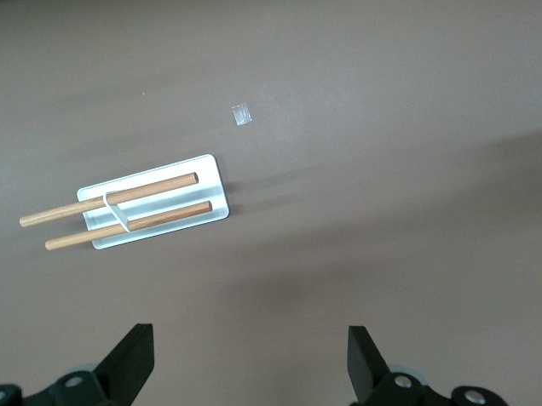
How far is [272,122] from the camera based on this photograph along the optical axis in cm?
51.8

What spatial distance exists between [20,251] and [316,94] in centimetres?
56.6

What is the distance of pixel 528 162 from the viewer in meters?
0.497

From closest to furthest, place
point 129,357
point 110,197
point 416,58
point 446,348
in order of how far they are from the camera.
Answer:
point 129,357 → point 110,197 → point 416,58 → point 446,348

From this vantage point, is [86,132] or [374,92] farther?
[86,132]

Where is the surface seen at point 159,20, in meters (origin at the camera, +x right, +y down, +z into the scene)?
(-0.173, -0.285, 0.513)

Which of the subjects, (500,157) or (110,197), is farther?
(500,157)

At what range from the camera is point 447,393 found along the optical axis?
21.31 inches

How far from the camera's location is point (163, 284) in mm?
556

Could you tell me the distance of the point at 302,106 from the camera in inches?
20.17

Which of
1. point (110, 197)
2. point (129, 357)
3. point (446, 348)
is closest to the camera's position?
point (129, 357)

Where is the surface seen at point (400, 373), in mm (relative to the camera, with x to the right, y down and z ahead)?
(43, 57, 108)

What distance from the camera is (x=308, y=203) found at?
526 millimetres

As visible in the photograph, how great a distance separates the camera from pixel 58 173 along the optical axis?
21.62 inches

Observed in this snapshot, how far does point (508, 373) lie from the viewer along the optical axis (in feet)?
1.743

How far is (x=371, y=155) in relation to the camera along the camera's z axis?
0.512m

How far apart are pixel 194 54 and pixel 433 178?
418 millimetres

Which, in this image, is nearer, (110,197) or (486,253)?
(110,197)

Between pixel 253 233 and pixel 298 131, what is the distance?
7.00 inches

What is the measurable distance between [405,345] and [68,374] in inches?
21.66

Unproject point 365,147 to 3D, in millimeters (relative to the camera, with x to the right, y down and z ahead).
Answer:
(146, -86, 512)

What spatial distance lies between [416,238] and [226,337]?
354 millimetres

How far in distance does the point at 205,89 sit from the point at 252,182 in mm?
163
